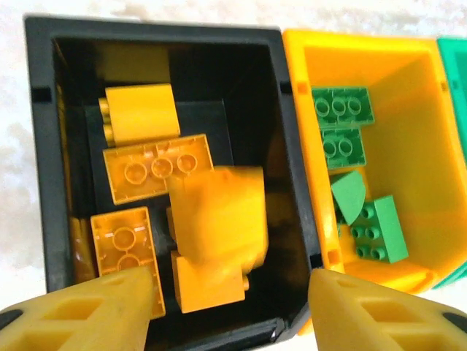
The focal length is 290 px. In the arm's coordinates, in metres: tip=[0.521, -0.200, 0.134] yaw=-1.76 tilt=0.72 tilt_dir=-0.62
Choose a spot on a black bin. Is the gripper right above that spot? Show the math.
Black bin: pixel (44, 147)
Spot straight below the gripper: (185, 261)
Gap right in the image ~ -0.065 m
Gap up in the image ~ 0.048 m
Image right, in the arm's axes = (cos(yaw), sin(yaw)) = (cos(-1.76), sin(-1.76)) = (-0.188, -0.982)
Image up, in the arm's axes = (-sin(yaw), cos(yaw)) = (0.982, -0.188)
Move = gap right * image right + gap up * image up = -0.065 * (-0.188, -0.982) + 0.048 * (0.982, -0.188) = (0.059, 0.055) m
Goal = tip + move = (0.521, -0.200) + (0.059, 0.055) = (0.580, -0.145) m
Distance to move = sqrt(0.059**2 + 0.055**2) = 0.081 m
Lined up (within 0.02 m)? 0.081 >= 0.02, so no
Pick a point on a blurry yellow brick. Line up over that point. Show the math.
Blurry yellow brick: pixel (220, 219)
Spot straight below the gripper: (185, 261)
Gap right in the image ~ 0.015 m
Gap up in the image ~ 0.023 m
Image right, in the arm's axes = (cos(yaw), sin(yaw)) = (cos(-1.76), sin(-1.76)) = (-0.188, -0.982)
Image up, in the arm's axes = (-sin(yaw), cos(yaw)) = (0.982, -0.188)
Move = gap right * image right + gap up * image up = 0.015 * (-0.188, -0.982) + 0.023 * (0.982, -0.188) = (0.020, -0.019) m
Goal = tip + move = (0.521, -0.200) + (0.020, -0.019) = (0.541, -0.219) m
Distance to move = sqrt(0.020**2 + (-0.019)**2) = 0.028 m
Lined up before the move (within 0.02 m)? 0.028 >= 0.02, so no
